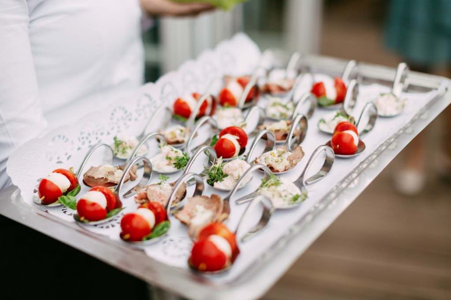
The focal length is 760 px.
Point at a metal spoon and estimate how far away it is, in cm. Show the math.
Pixel: (169, 205)
Edges: (139, 246), (198, 175)
Apparent size = √((198 − 139)² + (246 − 175)²) = 92 px
Real size ≈ 8.8 cm
Distance = focal length × real size ÷ apparent size = 760 × 8.8 ÷ 92 = 72.7 cm
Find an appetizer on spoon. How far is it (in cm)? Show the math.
Pixel: (395, 95)
Edges: (384, 116), (407, 64)
Apparent size = √((407 − 384)² + (116 − 64)²) = 57 px
Real size ≈ 6.9 cm
Distance = focal length × real size ÷ apparent size = 760 × 6.9 ÷ 57 = 92.0 cm
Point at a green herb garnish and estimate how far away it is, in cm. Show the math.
Pixel: (158, 230)
Edges: (142, 240), (170, 223)
Apparent size = √((170 − 142)² + (240 − 223)²) = 33 px
Real size ≈ 3.0 cm
Distance = focal length × real size ÷ apparent size = 760 × 3.0 ÷ 33 = 69.1 cm
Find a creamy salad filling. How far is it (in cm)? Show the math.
Pixel: (281, 192)
Edges: (260, 185), (304, 199)
Apparent size = √((304 − 260)² + (199 − 185)²) = 46 px
Real size ≈ 4.4 cm
Distance = focal length × real size ÷ apparent size = 760 × 4.4 ÷ 46 = 72.7 cm
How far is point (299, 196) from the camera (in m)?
0.739
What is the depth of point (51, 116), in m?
0.889
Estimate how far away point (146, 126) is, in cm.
90.9
